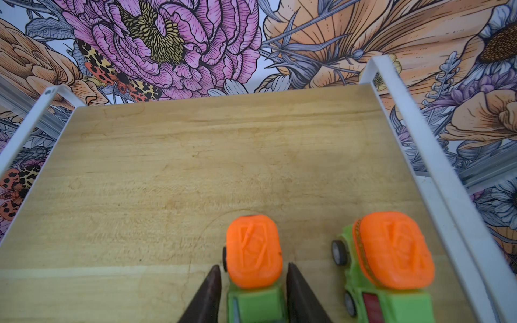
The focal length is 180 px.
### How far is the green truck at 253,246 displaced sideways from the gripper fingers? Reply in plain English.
Measured sideways from the fingers, the position of the green truck at 253,246 is 0.1 cm to the right.

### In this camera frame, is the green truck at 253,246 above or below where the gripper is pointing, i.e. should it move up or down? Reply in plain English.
Going by the hand-eye camera, the hand must shift toward the green truck at 253,246 up.

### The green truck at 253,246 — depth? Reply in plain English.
Looking through the camera, the green truck at 253,246 is about 8.0 cm away.

